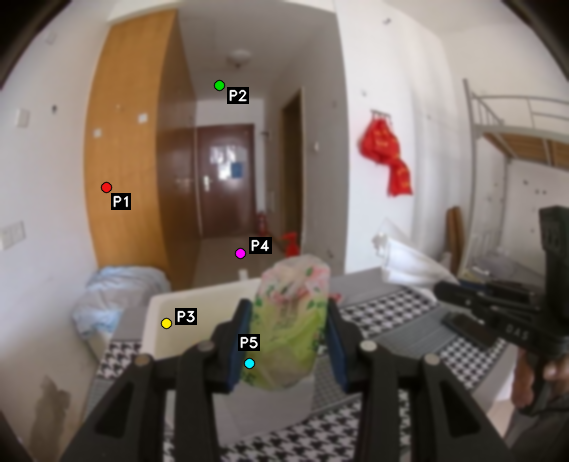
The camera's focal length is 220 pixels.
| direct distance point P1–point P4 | 218.8 cm |
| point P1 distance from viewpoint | 103.1 cm |
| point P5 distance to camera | 9.6 cm |
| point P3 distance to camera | 25.1 cm |
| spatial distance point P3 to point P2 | 351.9 cm |
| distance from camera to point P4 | 310.3 cm |
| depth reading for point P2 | 253.0 cm |
